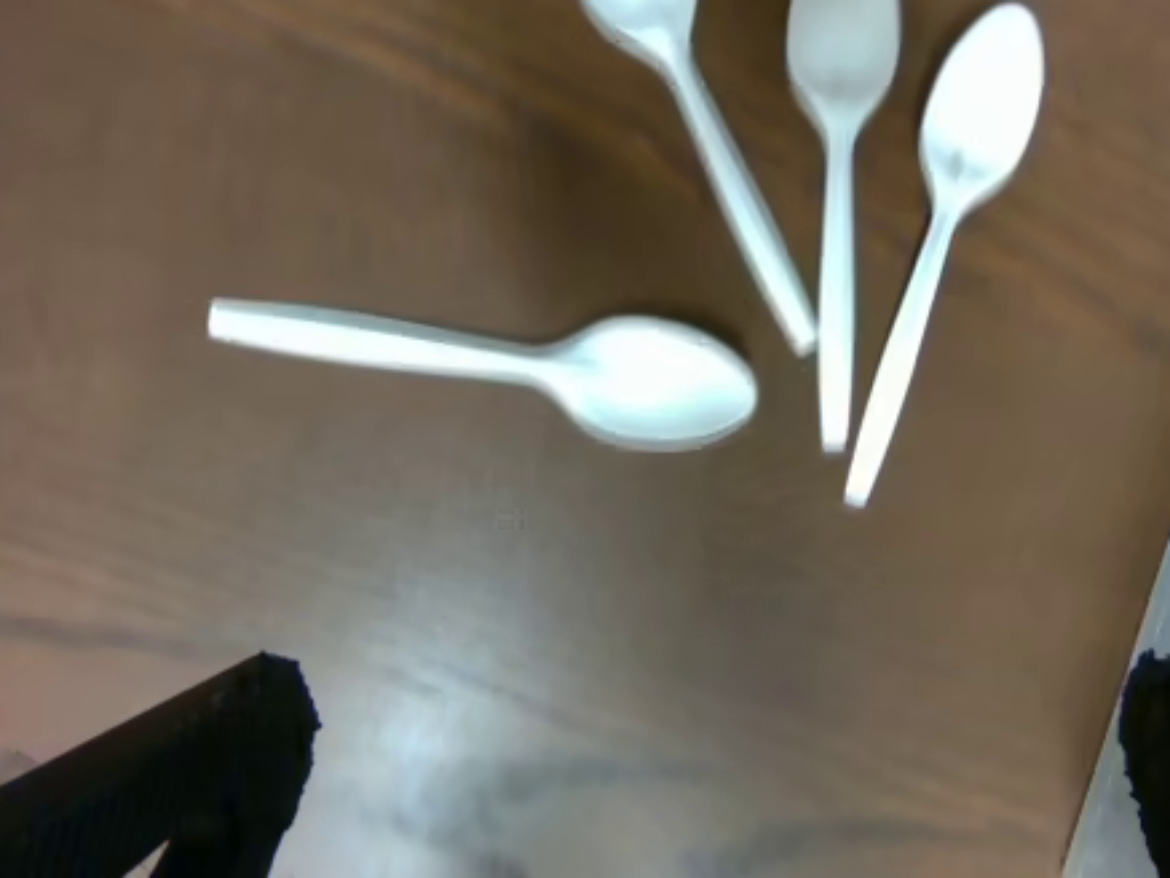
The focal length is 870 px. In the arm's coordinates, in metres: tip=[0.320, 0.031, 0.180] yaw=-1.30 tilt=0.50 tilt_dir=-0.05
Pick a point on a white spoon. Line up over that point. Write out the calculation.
White spoon: pixel (651, 9)
Spot straight below the gripper: (606, 506)
Gap right in the image: about 0.013 m
Gap up in the image: about 0.159 m
Image right, in the arm's axes = (cos(yaw), sin(yaw)) = (cos(-1.30), sin(-1.30)) = (0.267, -0.964)
Image up, in the arm's axes = (-sin(yaw), cos(yaw)) = (0.964, 0.267)
Move = gap right * image right + gap up * image up = 0.013 * (0.267, -0.964) + 0.159 * (0.964, 0.267) = (0.157, 0.030) m
Target = tip + move = (0.320, 0.031) + (0.157, 0.030) = (0.477, 0.061) m
Length of the move = sqrt(0.157^2 + 0.030^2) = 0.160 m
Lined up before moving (within 0.02 m)? 0.160 >= 0.02, so no
